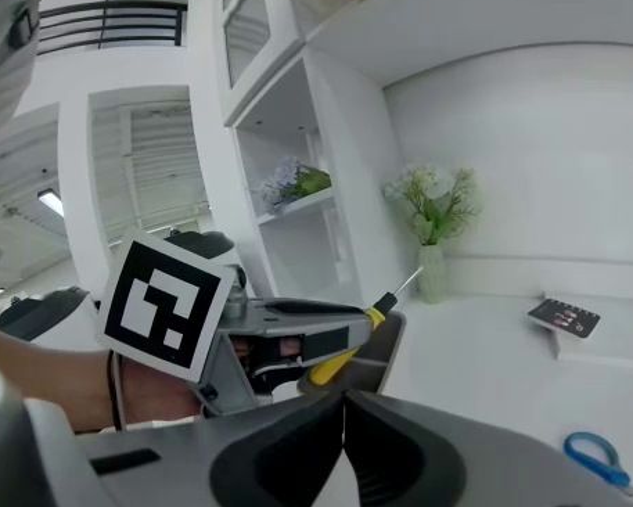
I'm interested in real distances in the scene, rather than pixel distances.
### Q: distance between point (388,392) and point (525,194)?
about 43.4 centimetres

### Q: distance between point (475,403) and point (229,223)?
about 136.5 centimetres

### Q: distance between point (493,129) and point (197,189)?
about 443.2 centimetres

